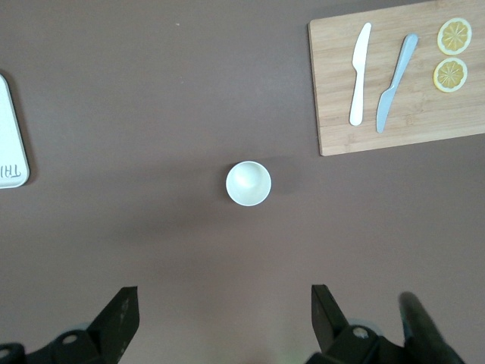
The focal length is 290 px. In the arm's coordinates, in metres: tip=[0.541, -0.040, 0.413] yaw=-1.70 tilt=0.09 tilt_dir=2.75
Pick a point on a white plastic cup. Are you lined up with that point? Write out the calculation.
White plastic cup: at (248, 181)
Spot straight below the gripper: (241, 171)
Offset right in the image ≈ 0.013 m
Offset up in the image ≈ -0.021 m
Image right, in the arm's axes = (cos(yaw), sin(yaw)) = (cos(-1.70), sin(-1.70)) = (-0.129, -0.992)
Image up, in the arm's axes = (-sin(yaw), cos(yaw)) = (0.992, -0.129)
Move = offset right · image right + offset up · image up = 0.013 · (-0.129, -0.992) + (-0.021) · (0.992, -0.129) = (-0.023, -0.010) m
Goal = tip + move = (0.541, -0.040) + (-0.023, -0.010) = (0.518, -0.050) m
Length of the move = √((-0.023)² + (-0.010)²) = 0.025 m
Lined up (within 0.02 m)? 0.025 ≥ 0.02, so no
